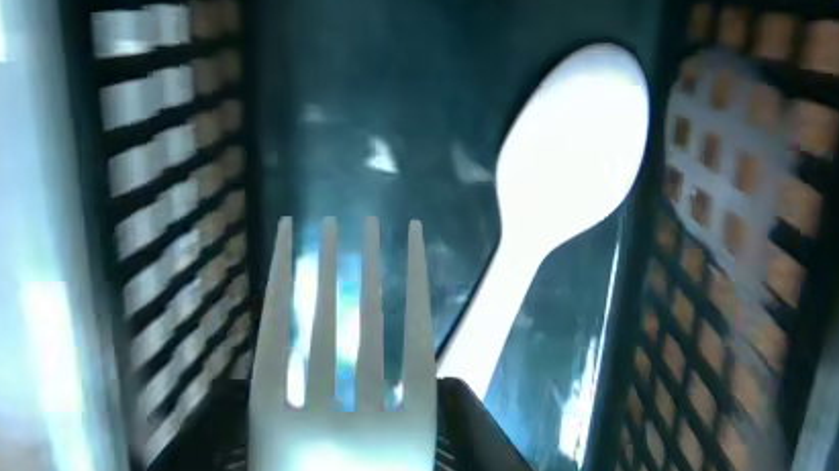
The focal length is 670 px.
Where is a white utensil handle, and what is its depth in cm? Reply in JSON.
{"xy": [472, 353], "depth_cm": 19.3}
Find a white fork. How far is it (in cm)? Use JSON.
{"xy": [339, 465], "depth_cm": 8.9}
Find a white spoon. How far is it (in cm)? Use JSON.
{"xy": [576, 139], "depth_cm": 16.7}
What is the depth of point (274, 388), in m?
0.089
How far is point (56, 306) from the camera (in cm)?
22.2
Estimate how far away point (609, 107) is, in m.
0.163
